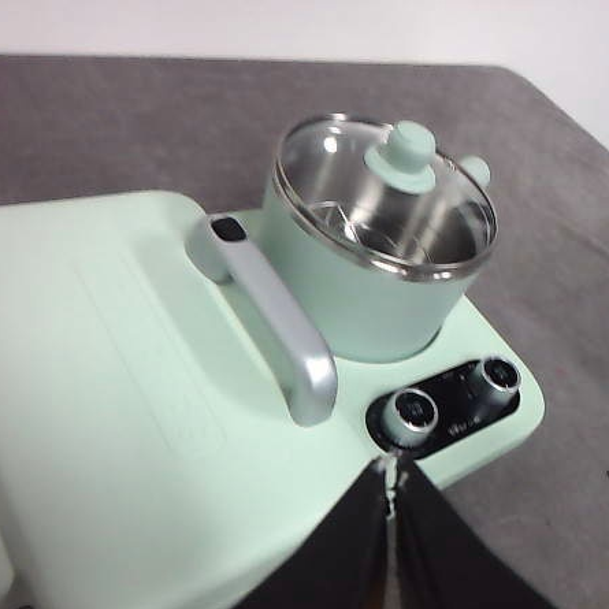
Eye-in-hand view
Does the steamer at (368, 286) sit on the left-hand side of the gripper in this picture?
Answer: Yes
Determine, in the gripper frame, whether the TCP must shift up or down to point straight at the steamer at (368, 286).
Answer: down
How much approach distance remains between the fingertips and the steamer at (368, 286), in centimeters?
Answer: 25.3
